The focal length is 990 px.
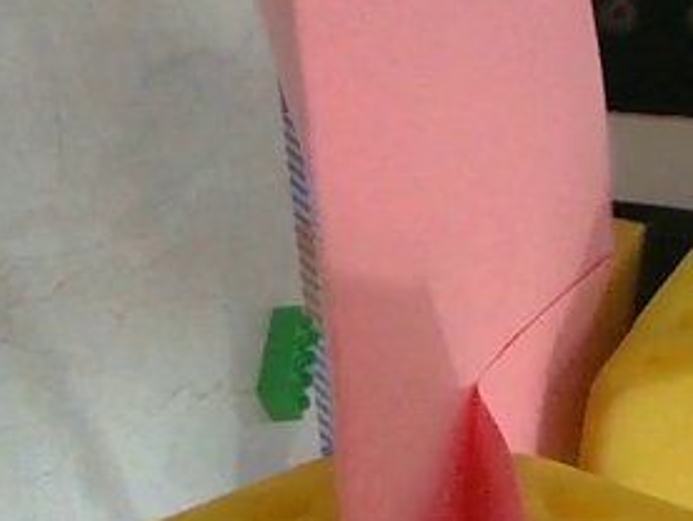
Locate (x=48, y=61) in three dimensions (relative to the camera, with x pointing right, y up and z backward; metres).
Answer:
(-0.122, 0.082, -0.407)

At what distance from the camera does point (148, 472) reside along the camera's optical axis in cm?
46.6

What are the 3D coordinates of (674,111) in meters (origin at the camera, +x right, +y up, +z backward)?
(0.067, 0.030, -0.195)

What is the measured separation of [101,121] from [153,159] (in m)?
0.05

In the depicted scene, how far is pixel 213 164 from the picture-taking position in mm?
569

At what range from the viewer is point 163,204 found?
0.50 meters

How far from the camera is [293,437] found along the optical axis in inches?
25.97

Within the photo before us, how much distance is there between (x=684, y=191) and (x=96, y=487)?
11.80 inches

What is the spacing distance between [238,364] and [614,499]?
0.51m

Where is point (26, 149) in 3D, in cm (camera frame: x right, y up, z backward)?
(-12.4, 4.4, -39.0)

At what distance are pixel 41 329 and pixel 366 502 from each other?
0.34 meters

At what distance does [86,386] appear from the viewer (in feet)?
1.38

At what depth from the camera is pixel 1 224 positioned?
371 mm

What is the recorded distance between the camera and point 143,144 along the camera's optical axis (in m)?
0.49

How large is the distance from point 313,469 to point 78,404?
343mm

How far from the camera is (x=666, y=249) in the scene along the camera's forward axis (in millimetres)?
187

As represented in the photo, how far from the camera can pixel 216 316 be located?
55.6 centimetres
